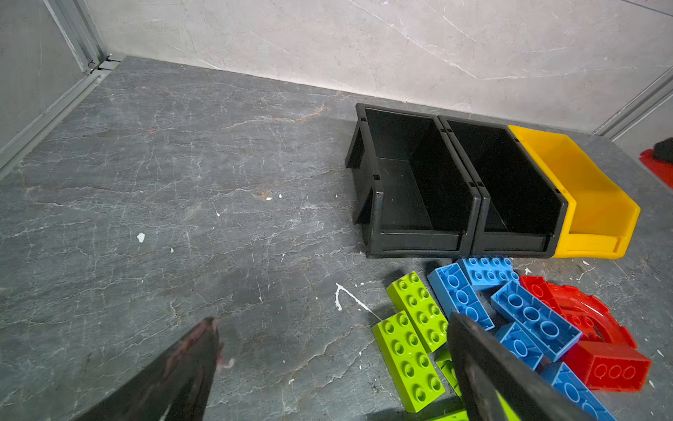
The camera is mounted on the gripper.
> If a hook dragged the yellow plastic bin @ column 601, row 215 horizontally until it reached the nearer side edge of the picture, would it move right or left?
right
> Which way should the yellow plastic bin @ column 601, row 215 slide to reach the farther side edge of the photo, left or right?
left
